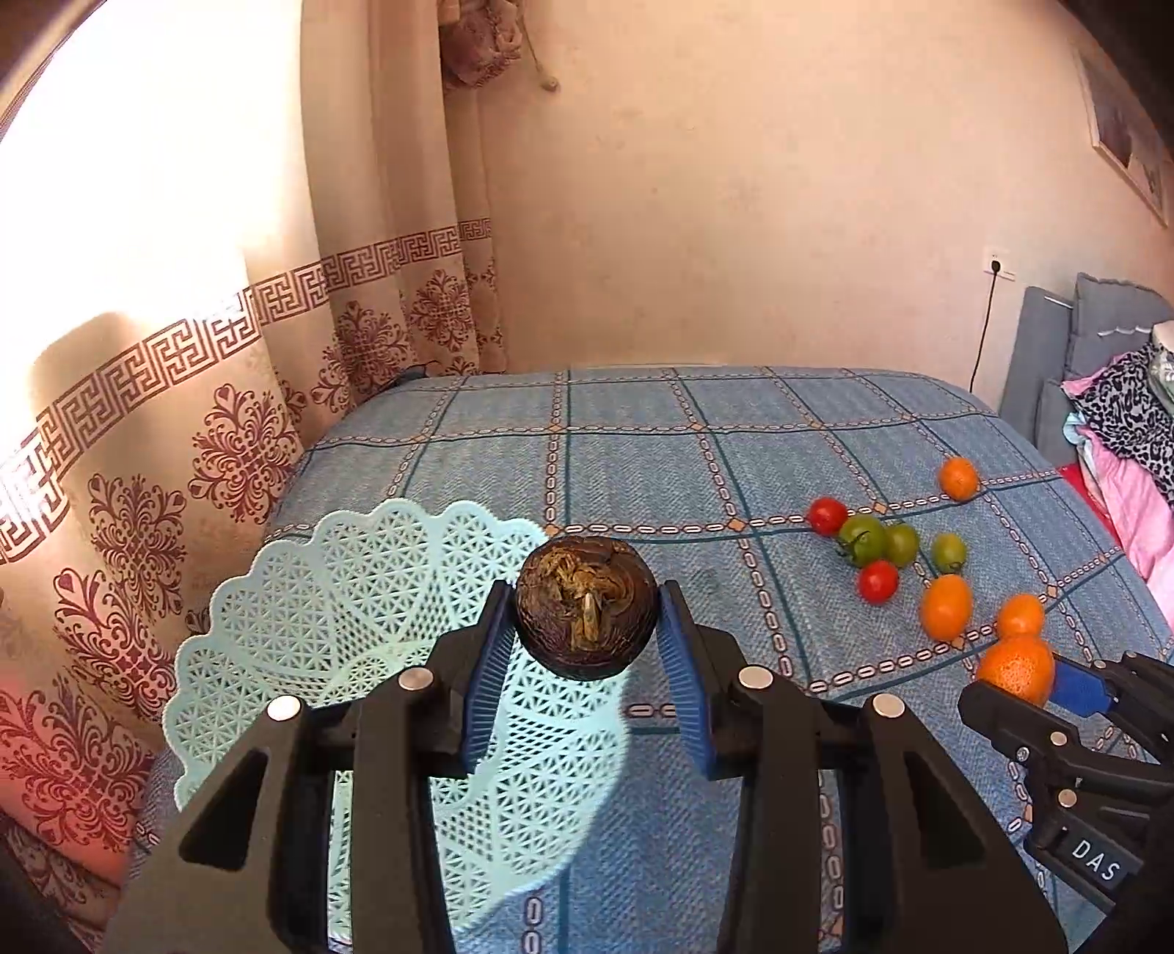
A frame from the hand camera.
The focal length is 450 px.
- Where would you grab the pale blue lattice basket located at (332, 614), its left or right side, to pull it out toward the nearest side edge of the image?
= left
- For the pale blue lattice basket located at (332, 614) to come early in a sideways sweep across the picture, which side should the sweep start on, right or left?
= left
